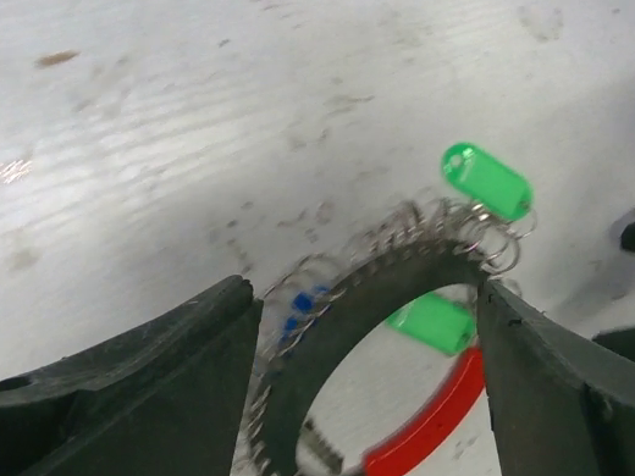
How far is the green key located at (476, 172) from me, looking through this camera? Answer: Around 24.5 centimeters.
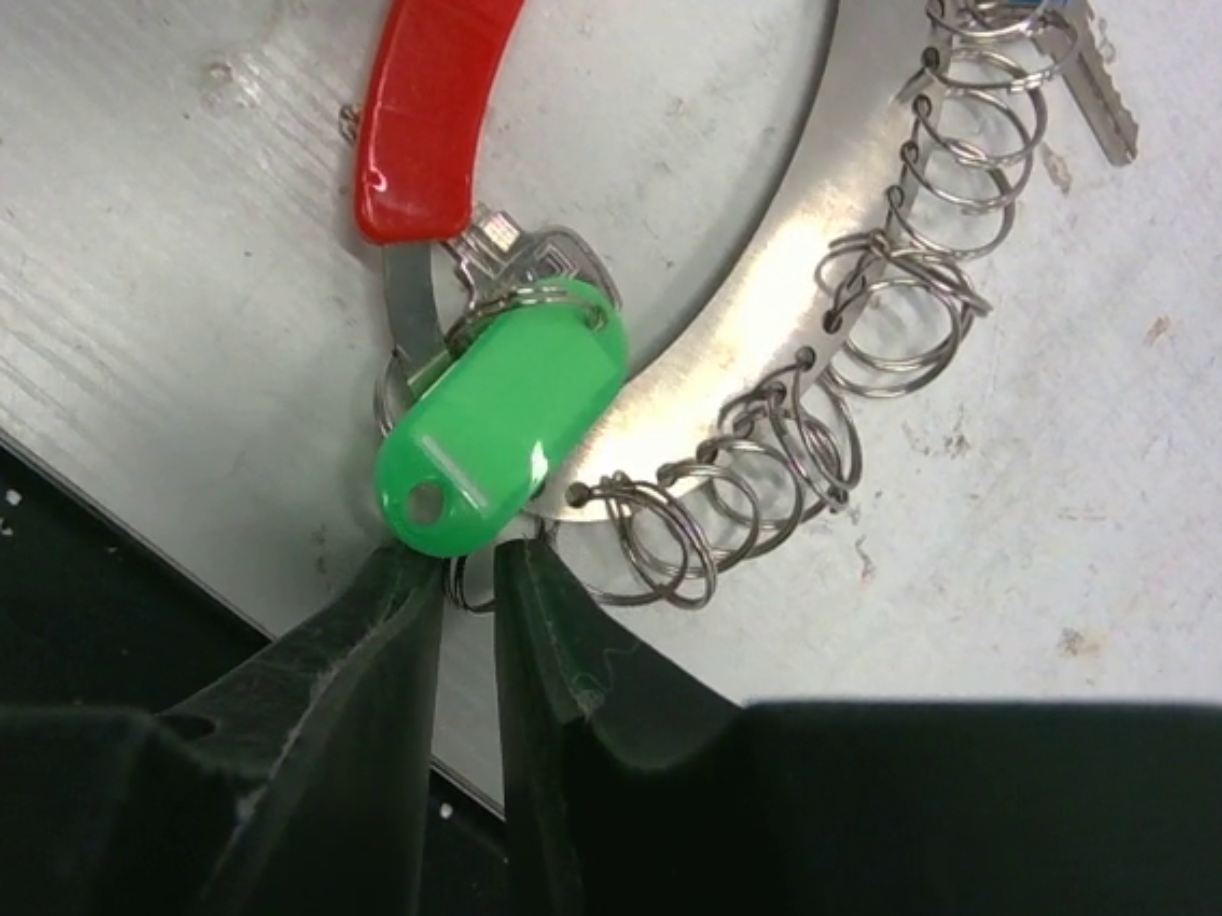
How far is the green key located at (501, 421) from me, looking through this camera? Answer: Around 12.7 centimeters.
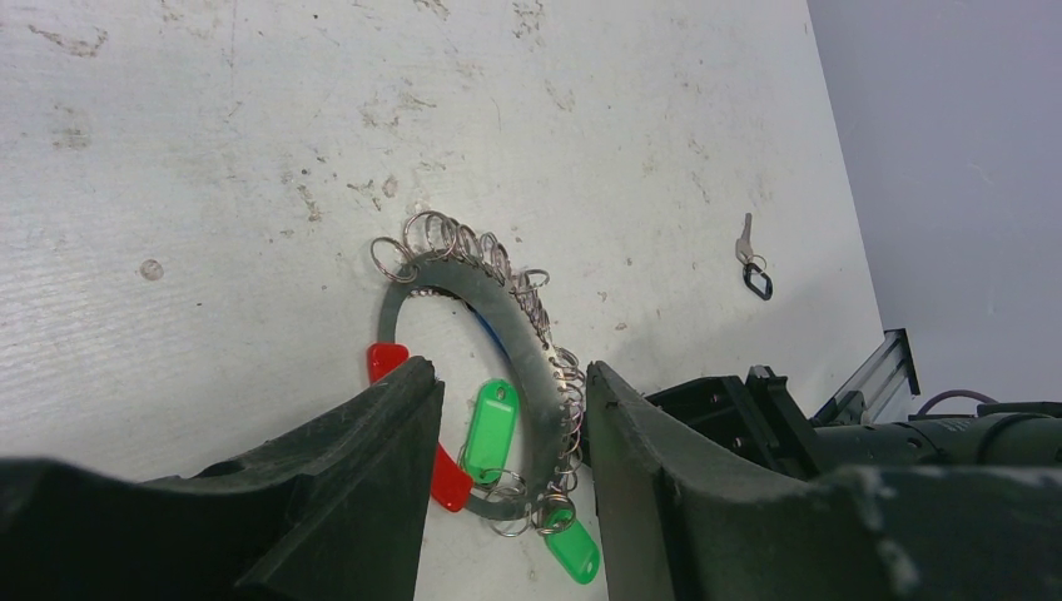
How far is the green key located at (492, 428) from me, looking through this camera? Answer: Around 26.2 centimeters.
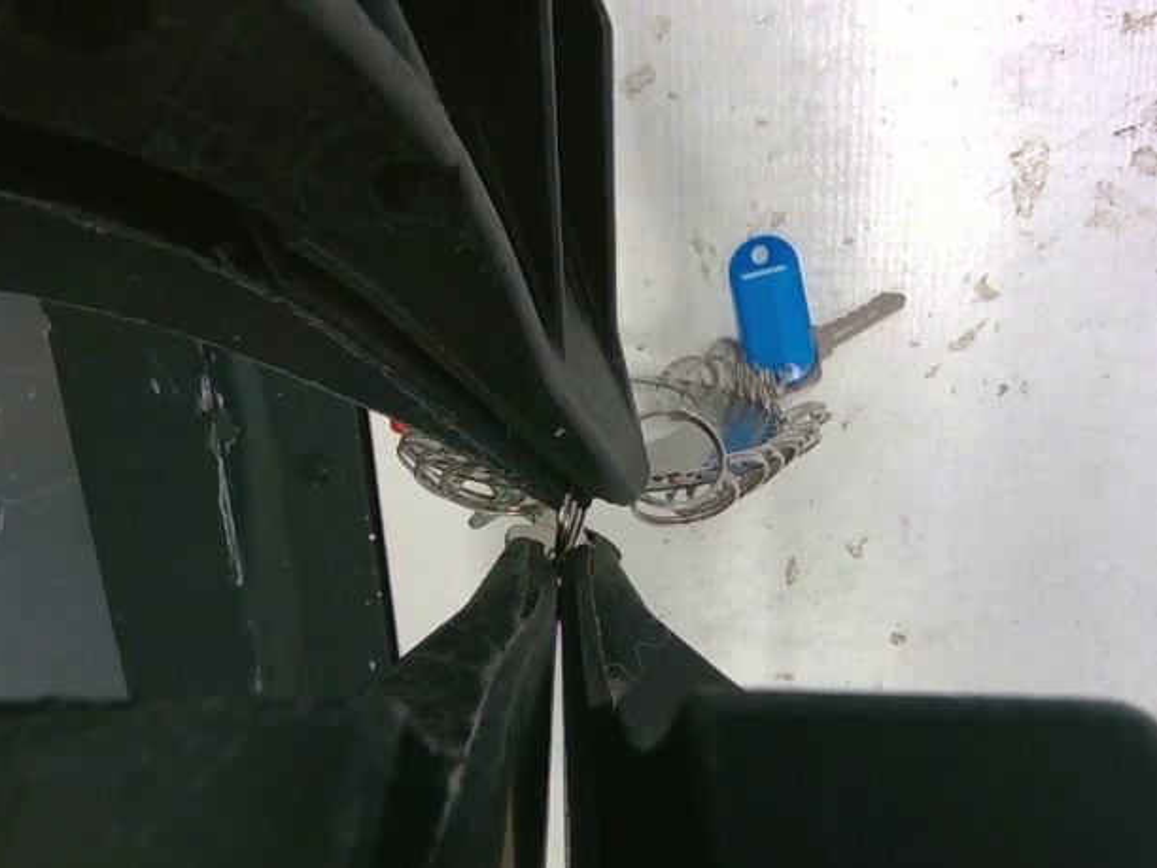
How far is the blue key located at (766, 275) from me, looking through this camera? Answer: Around 26.2 centimeters.
